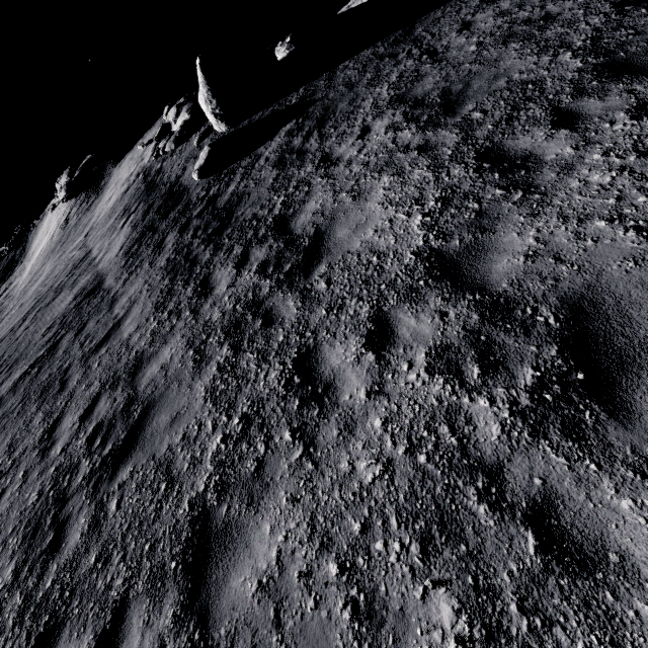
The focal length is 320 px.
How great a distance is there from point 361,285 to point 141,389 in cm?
430

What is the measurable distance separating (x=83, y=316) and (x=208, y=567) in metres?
9.50

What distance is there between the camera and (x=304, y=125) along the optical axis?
31.6 ft

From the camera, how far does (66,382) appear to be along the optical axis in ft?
24.7

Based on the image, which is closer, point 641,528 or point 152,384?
point 641,528

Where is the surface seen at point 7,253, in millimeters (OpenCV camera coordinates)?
(-30411, -6763, 31141)

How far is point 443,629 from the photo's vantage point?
6.78 ft

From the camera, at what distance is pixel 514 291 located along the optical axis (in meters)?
3.33

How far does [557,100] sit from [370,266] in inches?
150

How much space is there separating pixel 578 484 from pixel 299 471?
2283 mm

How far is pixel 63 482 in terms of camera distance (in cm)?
514

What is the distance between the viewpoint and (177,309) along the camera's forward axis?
7023 mm

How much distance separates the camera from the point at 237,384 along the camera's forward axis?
454 cm

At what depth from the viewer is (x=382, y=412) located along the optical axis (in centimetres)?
322

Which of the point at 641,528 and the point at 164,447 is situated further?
the point at 164,447

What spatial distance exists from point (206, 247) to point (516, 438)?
7.92 metres

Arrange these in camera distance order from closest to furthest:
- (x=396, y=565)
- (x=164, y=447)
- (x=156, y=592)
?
(x=396, y=565)
(x=156, y=592)
(x=164, y=447)

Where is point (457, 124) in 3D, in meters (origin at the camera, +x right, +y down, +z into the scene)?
(2.37, -3.56, 5.77)

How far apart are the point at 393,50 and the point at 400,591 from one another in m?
12.4

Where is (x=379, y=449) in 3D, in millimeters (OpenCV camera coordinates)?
(512, 1161, 3008)

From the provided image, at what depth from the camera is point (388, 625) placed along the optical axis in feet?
7.25

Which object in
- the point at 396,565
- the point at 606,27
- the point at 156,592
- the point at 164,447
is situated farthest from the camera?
the point at 606,27

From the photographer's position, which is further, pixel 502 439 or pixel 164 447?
pixel 164 447
